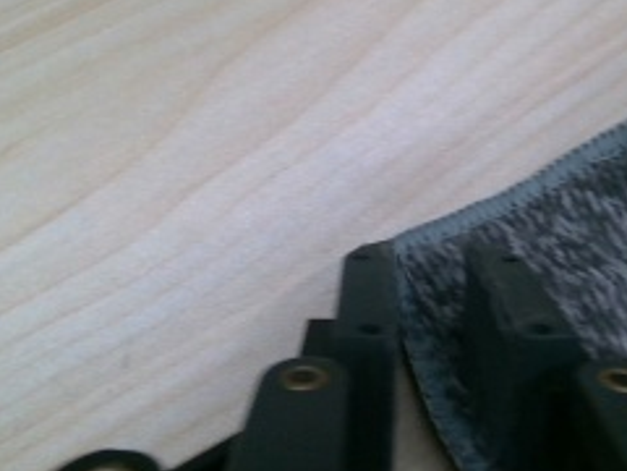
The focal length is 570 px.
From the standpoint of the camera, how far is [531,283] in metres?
0.083

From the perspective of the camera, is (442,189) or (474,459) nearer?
(474,459)

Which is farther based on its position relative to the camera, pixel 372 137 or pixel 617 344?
pixel 372 137

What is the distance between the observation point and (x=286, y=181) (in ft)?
0.423

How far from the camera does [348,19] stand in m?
0.144

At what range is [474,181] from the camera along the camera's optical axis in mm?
123

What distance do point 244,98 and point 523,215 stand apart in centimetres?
7.2

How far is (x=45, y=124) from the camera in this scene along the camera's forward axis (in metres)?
0.142

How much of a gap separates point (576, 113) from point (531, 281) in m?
0.063

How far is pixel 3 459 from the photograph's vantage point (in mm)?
114

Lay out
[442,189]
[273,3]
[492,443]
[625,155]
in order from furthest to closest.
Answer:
1. [273,3]
2. [442,189]
3. [625,155]
4. [492,443]

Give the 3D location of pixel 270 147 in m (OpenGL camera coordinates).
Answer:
(-0.009, 0.020, -0.133)

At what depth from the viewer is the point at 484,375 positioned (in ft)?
0.269

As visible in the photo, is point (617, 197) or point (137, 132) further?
point (137, 132)

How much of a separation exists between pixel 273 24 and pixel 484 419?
0.108 m

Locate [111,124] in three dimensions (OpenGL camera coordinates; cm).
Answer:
(-4.6, 2.6, -14.0)

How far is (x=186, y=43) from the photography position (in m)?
0.146

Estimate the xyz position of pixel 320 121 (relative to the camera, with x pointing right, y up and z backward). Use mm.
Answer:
(2, 26, -134)

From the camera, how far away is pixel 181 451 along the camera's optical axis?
11.0 centimetres

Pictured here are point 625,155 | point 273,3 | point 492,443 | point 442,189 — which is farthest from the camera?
point 273,3

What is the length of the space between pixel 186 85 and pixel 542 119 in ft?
0.276

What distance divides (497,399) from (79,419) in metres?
0.082

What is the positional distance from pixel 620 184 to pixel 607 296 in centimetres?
2.3
